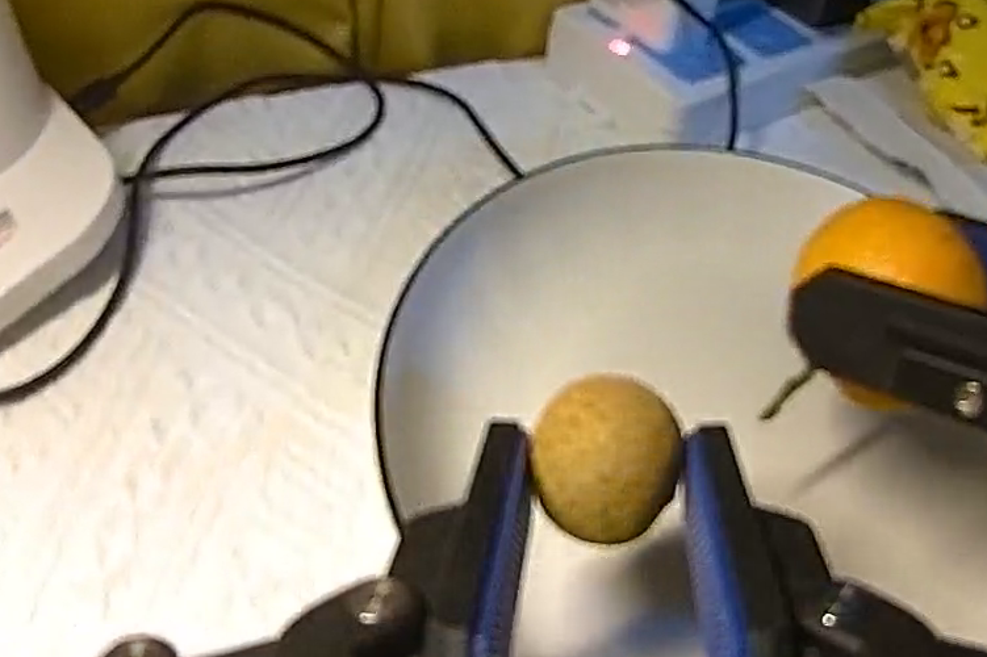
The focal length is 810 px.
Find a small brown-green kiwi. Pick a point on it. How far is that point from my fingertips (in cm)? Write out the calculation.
Where the fingertips would meet: at (599, 461), depth ≈ 13.1 cm
Small brown-green kiwi: at (603, 436), depth ≈ 11.1 cm
Forward = object depth - fingertip depth = 11.1 - 13.1 = -2.0 cm
Right of the fingertips ≈ 0.1 cm
Down from the fingertips ≈ -0.9 cm
Distance = √(forward² + right² + down²) = √((-2.0)² + 0.1² + (-0.9)²) = 2.2 cm
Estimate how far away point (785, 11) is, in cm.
32.5
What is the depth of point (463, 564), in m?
0.087
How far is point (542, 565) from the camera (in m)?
0.160
